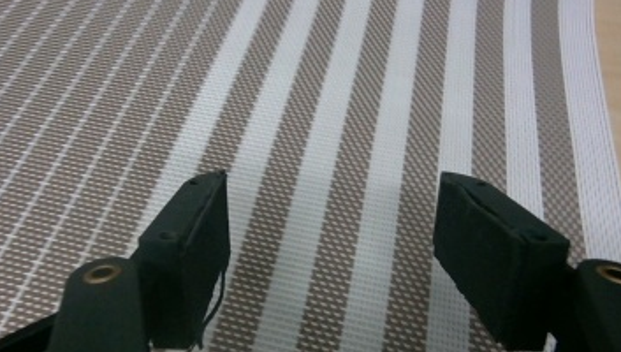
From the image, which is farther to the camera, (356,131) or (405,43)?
(405,43)

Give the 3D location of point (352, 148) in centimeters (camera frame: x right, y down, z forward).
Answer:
(1.4, -0.9, 13.3)

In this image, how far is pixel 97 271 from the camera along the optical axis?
0.061 m

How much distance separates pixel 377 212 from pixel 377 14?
9.1 centimetres

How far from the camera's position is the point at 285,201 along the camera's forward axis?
0.123 metres

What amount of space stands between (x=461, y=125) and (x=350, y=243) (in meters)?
0.060

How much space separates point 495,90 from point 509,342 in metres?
0.103

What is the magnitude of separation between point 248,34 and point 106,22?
0.209ft

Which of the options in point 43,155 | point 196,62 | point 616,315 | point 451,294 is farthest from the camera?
point 196,62

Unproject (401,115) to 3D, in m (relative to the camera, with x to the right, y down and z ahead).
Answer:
(0.033, -0.022, 0.139)

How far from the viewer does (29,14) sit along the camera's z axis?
16.4 centimetres

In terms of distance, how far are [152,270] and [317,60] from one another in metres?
0.111

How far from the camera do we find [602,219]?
12.2 centimetres

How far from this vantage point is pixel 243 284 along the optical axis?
0.111 metres

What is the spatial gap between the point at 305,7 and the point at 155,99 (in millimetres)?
75

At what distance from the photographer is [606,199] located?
0.409 feet

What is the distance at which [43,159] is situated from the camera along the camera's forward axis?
0.130 metres

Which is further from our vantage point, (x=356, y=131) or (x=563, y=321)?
(x=356, y=131)

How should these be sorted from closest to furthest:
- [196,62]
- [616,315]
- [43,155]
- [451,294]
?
[616,315] → [451,294] → [43,155] → [196,62]

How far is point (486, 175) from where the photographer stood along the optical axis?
0.421 ft

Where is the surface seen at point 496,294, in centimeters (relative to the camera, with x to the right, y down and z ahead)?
(3.5, 2.2, 7.2)

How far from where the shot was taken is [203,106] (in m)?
0.141

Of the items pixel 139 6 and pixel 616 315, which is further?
pixel 139 6
